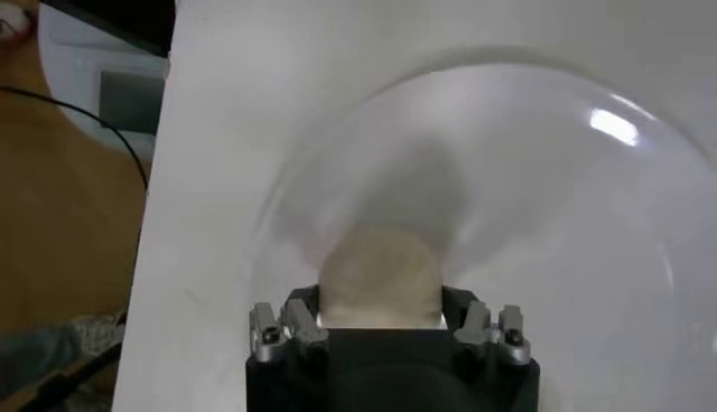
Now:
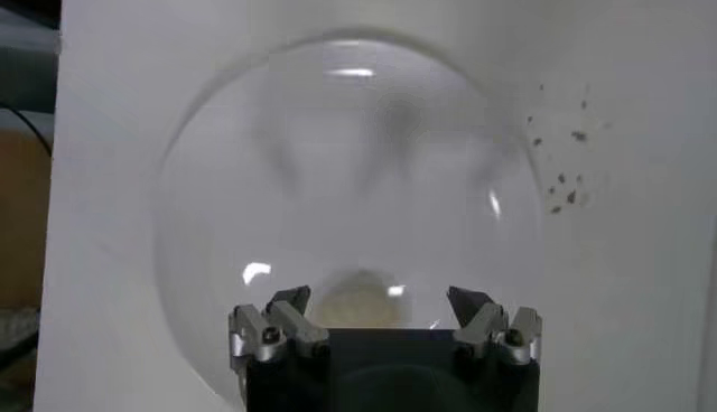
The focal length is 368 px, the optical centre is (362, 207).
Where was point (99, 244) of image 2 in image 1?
[185, 291]
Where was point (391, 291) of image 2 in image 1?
hidden
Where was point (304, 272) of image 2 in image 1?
hidden
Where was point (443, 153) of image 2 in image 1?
[609, 211]
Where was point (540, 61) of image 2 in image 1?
out of view
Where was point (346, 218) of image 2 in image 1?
[476, 285]
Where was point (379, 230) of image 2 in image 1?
[517, 303]
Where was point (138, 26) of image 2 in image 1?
[250, 48]
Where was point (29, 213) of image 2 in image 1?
[117, 224]
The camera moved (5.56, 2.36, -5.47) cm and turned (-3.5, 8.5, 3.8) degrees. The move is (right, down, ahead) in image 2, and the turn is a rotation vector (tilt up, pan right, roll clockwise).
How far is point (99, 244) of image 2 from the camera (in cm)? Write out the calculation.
Match in image 1: (185, 291)
Lens distortion: small
Corrected for the turn = (185, 291) rotated by (3.5, -8.5, -3.8) degrees = (121, 288)
Shift in y = 288 - 244 = 44 px
Pixels from centre = 288 - 207 = 81 px
Depth = (focal length * move down - pixels from centre * move ahead) / shift = (368 * 2.36 - 81 * (-5.47)) / 44 = (868.48 - (-443.07)) / 44 = 1311.55 / 44 = 29.8 cm
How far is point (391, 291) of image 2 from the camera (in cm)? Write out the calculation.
Match in image 1: hidden, so can't triangulate
Estimated depth ≈ 32.0 cm
